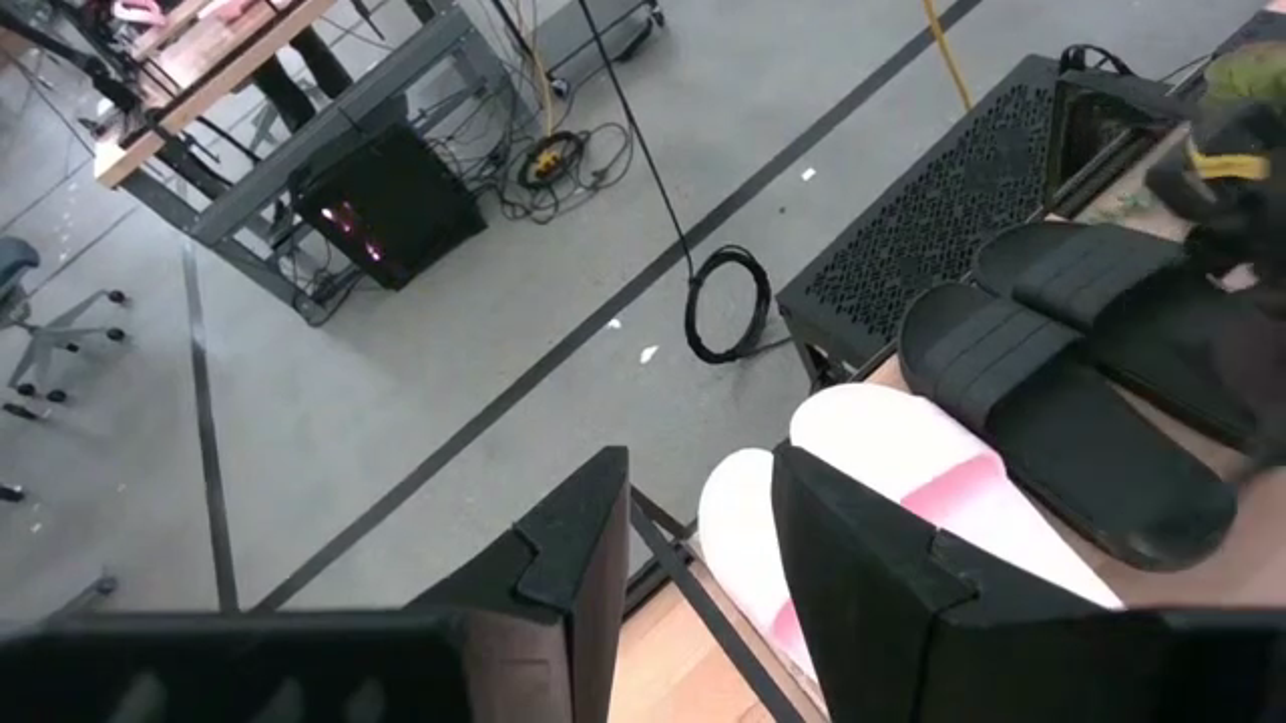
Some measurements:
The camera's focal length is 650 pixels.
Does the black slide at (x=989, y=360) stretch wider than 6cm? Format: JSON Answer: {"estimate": true}
